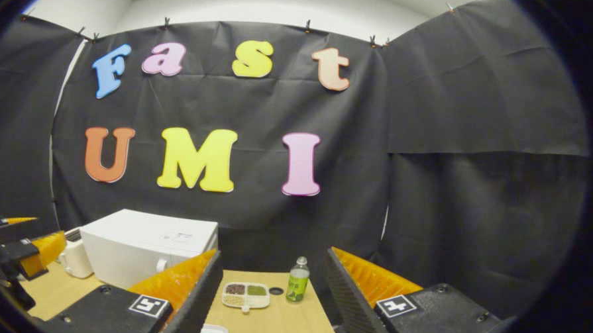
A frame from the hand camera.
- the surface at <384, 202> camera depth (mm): 995
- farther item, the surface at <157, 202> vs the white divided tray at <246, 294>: surface at <157, 202>
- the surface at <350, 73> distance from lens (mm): 971
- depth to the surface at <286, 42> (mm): 922
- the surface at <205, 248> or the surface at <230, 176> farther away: surface at <230, 176>
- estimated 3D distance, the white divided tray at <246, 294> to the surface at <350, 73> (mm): 1198
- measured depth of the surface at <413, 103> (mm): 821
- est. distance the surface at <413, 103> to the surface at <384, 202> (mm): 560
